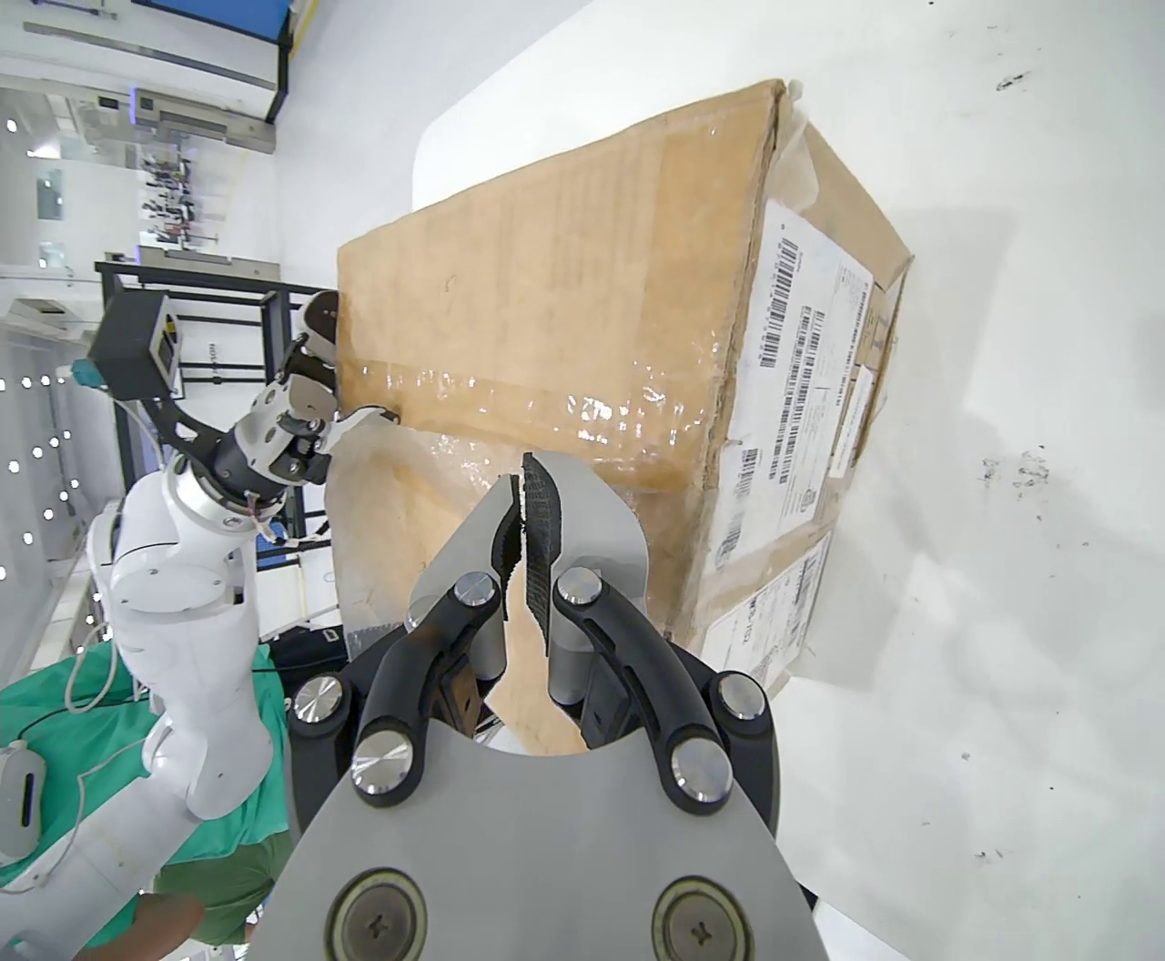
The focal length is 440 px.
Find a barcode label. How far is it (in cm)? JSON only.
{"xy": [786, 261], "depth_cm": 11.0}
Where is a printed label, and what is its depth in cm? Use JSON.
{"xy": [811, 291], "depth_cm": 12.3}
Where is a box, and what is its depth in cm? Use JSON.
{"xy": [673, 301], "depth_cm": 11.6}
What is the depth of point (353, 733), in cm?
6.9
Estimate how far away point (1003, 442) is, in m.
0.174
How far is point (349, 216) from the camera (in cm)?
259.1
